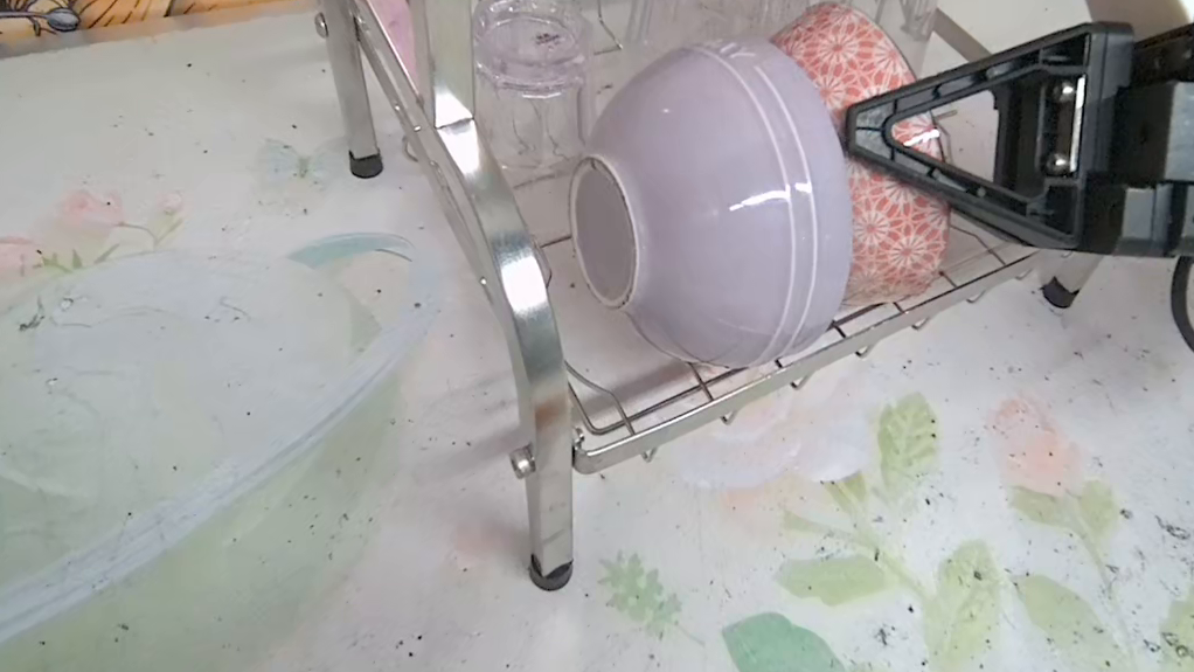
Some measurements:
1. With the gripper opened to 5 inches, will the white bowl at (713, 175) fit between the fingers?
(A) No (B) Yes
B
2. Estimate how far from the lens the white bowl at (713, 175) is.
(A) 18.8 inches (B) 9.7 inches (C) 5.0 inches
B
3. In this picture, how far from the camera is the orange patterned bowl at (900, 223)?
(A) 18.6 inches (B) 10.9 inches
B
